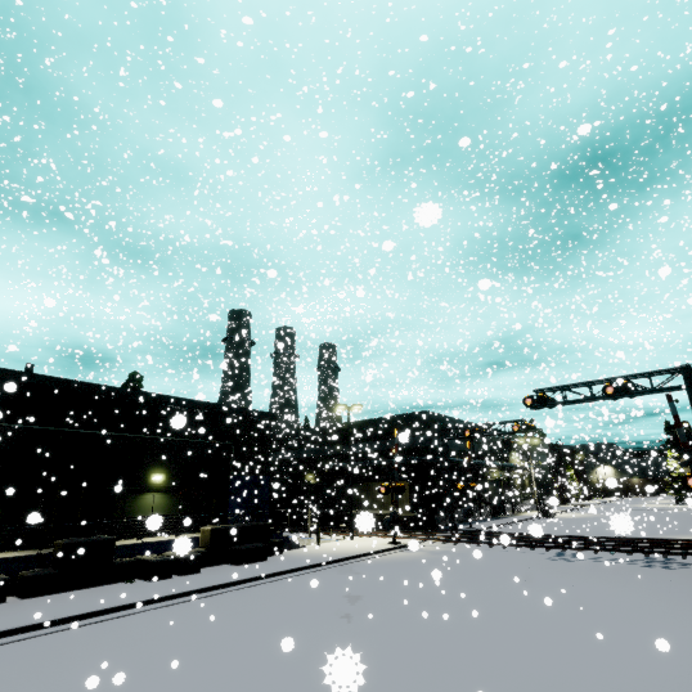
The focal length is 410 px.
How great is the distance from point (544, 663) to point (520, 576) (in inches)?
380

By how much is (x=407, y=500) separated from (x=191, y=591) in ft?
74.7

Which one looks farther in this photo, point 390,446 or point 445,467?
point 390,446

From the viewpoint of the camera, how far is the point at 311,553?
23258 millimetres

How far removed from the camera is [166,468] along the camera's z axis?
21955 mm

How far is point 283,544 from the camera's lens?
24620 millimetres

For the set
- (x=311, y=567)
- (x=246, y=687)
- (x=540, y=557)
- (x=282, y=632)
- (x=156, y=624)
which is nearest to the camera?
(x=246, y=687)

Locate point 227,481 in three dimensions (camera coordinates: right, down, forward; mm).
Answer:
(-7199, 8413, 24377)

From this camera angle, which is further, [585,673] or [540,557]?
[540,557]

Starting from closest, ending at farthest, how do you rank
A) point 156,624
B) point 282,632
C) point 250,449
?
point 282,632 < point 156,624 < point 250,449

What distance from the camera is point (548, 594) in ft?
46.8

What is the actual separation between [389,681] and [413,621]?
13.2 ft

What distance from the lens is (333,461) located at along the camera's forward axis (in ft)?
153

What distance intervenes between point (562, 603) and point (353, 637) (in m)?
7.49

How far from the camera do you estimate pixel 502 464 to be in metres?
50.1

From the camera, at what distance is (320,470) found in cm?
4740

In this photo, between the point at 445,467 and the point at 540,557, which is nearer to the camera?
the point at 540,557

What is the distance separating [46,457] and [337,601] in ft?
46.5

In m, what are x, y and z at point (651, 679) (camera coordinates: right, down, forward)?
(6.06, 6.69, 7.81)

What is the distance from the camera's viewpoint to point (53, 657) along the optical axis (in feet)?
31.3

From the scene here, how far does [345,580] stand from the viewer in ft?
56.6

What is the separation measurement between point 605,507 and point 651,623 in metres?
70.8

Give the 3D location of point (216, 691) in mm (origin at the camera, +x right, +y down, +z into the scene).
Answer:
(-2551, 6868, 7707)
